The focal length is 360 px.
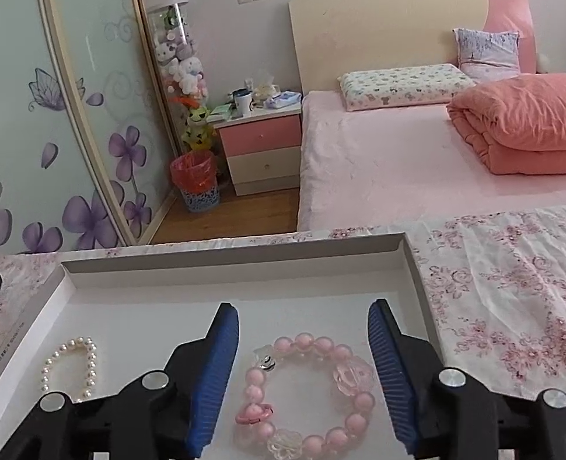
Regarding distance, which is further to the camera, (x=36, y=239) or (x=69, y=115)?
(x=69, y=115)

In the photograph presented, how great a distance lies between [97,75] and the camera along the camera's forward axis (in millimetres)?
1441

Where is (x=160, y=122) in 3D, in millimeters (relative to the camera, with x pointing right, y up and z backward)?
(-768, 657, -2079)

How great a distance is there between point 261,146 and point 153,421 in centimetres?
187.3

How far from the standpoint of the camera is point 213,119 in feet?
5.89

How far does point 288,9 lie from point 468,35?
1.02m

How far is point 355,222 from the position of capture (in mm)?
888

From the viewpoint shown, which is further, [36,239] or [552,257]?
[36,239]

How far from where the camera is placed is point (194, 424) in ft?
0.23

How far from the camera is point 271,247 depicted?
280 mm

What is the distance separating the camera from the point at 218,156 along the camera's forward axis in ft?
6.70

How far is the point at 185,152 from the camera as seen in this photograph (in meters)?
2.09

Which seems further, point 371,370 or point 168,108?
point 168,108

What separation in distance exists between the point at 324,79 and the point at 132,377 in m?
1.95

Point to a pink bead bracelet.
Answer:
(305,401)

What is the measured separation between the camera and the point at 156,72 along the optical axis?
1995 mm

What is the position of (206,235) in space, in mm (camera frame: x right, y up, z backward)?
(-385, -29, -1785)

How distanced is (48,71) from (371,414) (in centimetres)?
157.0
